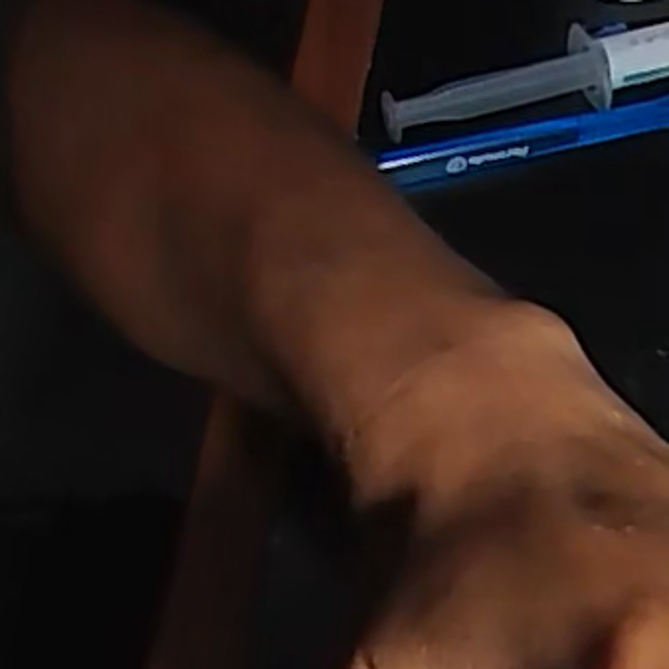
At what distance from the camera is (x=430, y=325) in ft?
0.69

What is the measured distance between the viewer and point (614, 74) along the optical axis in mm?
348

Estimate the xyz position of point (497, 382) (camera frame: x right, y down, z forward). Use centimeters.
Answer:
(2.9, 0.9, 19.6)

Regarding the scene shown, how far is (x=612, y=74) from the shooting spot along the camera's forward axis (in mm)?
348

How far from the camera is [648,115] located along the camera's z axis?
13.43 inches

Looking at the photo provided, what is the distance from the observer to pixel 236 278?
9.54 inches

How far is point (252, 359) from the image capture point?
0.24 meters

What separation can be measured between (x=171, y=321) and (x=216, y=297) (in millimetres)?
32

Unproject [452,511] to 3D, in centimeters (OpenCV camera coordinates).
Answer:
(1.9, 2.8, 17.5)

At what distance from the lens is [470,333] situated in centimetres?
20.7

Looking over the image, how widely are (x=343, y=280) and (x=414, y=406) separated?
3.9cm

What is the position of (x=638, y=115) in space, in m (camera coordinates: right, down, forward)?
(0.095, -0.068, 0.341)

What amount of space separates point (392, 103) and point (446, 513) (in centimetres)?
18.8

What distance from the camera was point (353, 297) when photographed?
0.718ft

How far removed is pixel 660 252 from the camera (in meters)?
0.35
